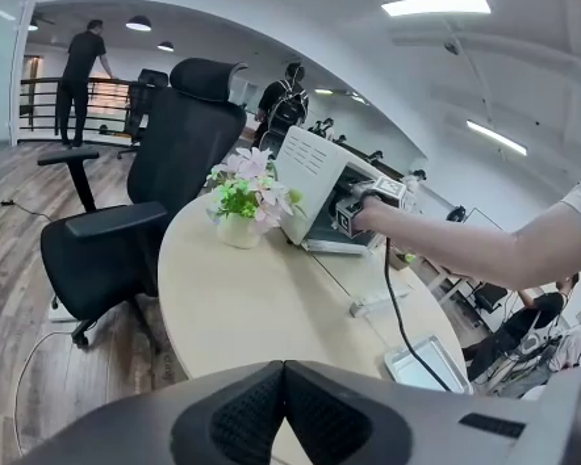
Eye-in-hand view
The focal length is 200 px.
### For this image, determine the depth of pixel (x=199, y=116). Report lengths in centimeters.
About 64.1cm

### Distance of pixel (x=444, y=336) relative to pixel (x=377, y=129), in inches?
About 213.2in

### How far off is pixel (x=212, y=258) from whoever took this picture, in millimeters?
About 370mm

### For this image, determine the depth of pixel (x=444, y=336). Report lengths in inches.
About 20.0in

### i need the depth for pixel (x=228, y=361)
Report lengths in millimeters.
About 218mm

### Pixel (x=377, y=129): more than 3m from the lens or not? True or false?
True

